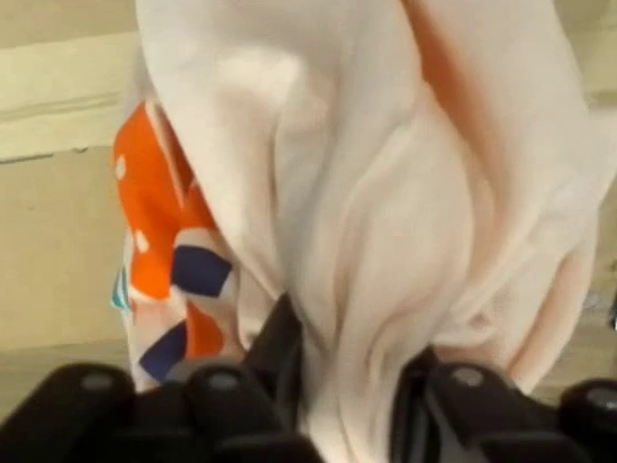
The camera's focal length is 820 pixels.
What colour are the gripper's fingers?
The gripper's fingers are black.
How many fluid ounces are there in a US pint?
16 fluid ounces
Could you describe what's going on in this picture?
A black gripper at the bottom of the view is at a bunched-up piece of pale cloth with a colourful print on part of it. The cloth is above a tan, cardboard-like surface with a strip of what looks like tape across it.
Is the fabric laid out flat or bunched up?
It is bunched up, with loose folds gathered toward the gripper.
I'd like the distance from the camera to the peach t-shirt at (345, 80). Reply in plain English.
The peach t-shirt at (345, 80) has a depth from the camera of 15.3cm.
